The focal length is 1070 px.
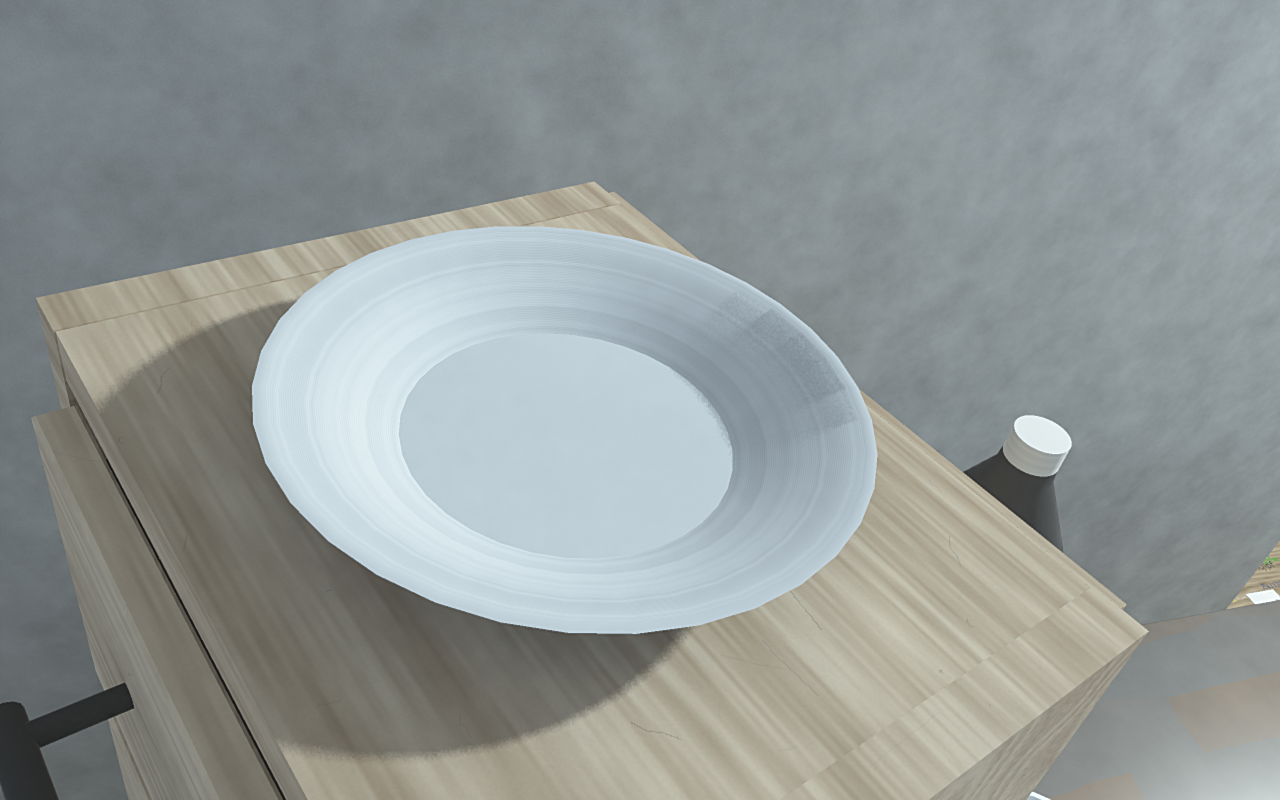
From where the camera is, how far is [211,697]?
242 mm

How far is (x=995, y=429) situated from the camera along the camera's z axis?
3.664 ft

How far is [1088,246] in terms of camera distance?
0.98 m

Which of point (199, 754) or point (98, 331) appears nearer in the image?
point (199, 754)

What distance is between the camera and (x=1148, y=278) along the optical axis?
1034mm

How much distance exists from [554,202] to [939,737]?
240mm

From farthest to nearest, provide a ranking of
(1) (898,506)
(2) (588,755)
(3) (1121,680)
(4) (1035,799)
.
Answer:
(3) (1121,680)
(4) (1035,799)
(1) (898,506)
(2) (588,755)

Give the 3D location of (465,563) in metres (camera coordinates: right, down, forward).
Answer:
(-0.040, 0.037, 0.243)

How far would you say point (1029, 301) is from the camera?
1.00 m

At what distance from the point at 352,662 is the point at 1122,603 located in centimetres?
19.9

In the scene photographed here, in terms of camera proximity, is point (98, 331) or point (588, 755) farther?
point (98, 331)

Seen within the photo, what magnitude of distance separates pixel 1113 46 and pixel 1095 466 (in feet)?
1.77

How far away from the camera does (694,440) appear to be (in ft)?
0.99

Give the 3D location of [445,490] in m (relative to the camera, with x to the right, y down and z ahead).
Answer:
(-0.049, 0.023, 0.271)

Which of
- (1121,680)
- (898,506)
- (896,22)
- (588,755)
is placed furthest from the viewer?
(1121,680)

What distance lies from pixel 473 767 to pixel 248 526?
84 millimetres

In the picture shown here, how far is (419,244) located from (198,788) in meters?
0.16

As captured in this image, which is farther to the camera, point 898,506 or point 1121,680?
point 1121,680

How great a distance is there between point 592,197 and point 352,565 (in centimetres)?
20.1

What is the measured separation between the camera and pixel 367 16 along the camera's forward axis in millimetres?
651

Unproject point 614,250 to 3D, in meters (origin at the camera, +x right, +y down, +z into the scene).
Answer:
(-0.008, -0.048, 0.346)

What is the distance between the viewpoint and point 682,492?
11.21 inches

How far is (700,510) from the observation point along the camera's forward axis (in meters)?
0.28
